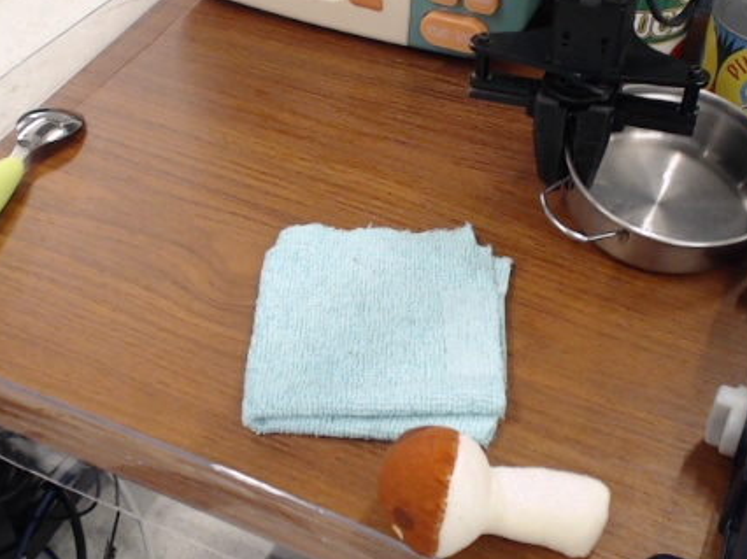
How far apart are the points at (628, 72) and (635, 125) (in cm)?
2.8
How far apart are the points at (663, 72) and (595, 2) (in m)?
0.05
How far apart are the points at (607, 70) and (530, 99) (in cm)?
4.2
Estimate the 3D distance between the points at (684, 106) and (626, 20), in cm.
4.7
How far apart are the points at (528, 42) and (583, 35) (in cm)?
3.3
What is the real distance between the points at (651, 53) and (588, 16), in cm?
4.3
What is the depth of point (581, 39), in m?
0.44
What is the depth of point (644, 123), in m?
0.47
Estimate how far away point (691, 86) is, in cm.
44.7
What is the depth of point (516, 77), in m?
0.48
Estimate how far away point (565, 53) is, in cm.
45.1
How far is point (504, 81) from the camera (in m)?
0.48
